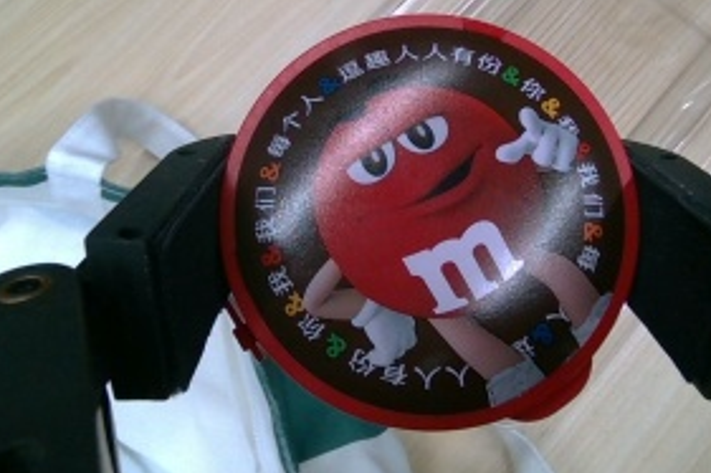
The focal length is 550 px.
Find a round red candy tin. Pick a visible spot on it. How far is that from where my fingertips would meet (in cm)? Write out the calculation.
Where the fingertips would meet: at (431, 211), depth ≈ 11.4 cm
Round red candy tin: at (431, 203), depth ≈ 8.1 cm
Forward = object depth - fingertip depth = 8.1 - 11.4 = -3.3 cm
Right of the fingertips ≈ -0.3 cm
Down from the fingertips ≈ -0.3 cm
Straight-line distance = √(forward² + right² + down²) = √((-3.3)² + (-0.3)² + (-0.3)²) = 3.3 cm
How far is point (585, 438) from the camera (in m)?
0.28
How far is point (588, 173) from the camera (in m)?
0.08
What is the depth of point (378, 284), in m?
0.08
